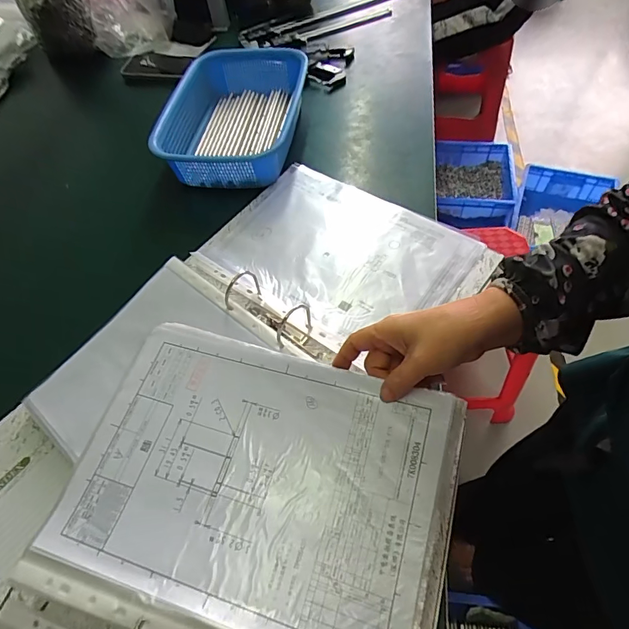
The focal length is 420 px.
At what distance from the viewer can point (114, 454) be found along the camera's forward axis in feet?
1.20

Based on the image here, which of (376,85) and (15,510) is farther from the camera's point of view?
(376,85)

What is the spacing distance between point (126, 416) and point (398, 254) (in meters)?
0.36

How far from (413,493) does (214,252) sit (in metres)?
0.39

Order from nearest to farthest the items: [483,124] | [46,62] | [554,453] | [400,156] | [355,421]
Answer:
[355,421]
[554,453]
[400,156]
[46,62]
[483,124]

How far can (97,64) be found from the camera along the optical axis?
85.7 cm

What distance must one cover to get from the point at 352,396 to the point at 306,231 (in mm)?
282

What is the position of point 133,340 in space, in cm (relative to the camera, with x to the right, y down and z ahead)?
(-20.8, 3.0, 47.4)

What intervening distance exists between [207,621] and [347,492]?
13.7 cm

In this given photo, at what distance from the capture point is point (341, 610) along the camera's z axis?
0.30 meters

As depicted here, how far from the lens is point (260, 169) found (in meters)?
0.60

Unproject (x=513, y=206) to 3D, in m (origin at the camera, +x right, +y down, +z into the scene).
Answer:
(0.624, -0.338, 1.315)

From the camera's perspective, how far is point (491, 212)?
1309mm

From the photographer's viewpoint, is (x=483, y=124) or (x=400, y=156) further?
(x=483, y=124)

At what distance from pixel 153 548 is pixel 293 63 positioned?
0.71m

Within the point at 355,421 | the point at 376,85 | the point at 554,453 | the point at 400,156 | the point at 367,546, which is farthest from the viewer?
the point at 376,85

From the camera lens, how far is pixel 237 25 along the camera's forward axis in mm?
845

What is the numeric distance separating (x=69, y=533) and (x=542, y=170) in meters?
1.65

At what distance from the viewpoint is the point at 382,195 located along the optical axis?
0.60 metres

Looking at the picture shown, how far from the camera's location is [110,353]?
470 mm

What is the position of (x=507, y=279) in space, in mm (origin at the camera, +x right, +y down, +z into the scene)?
(149, -27, 323)

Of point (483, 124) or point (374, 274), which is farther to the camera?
point (483, 124)

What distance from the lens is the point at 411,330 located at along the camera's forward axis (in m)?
0.33
